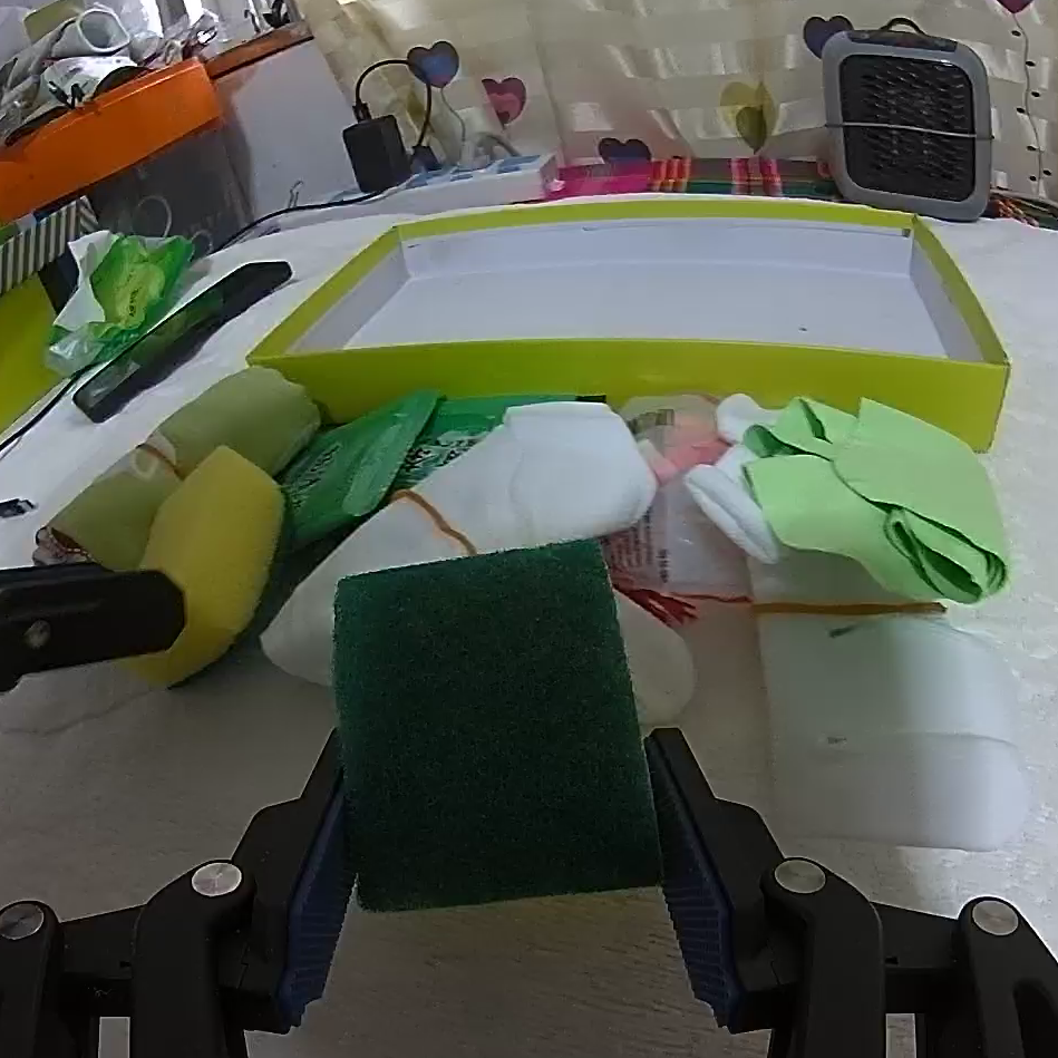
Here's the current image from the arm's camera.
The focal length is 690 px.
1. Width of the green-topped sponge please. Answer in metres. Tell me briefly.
It's about 0.043 meters across.
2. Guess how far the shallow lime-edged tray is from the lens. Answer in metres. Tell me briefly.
I'd estimate 0.265 meters.
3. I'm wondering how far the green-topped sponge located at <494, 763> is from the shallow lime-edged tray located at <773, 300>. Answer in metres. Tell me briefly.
Looks like 0.254 meters.
